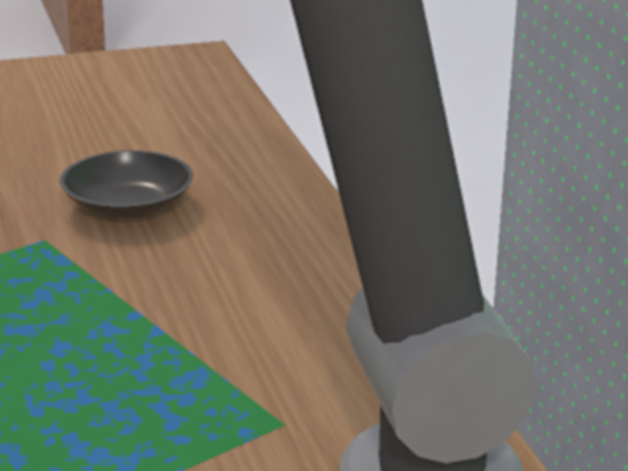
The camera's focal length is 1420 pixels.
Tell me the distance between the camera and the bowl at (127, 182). about 98.0 cm
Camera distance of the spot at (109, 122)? about 108.5 cm
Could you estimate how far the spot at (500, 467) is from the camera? about 64.8 cm
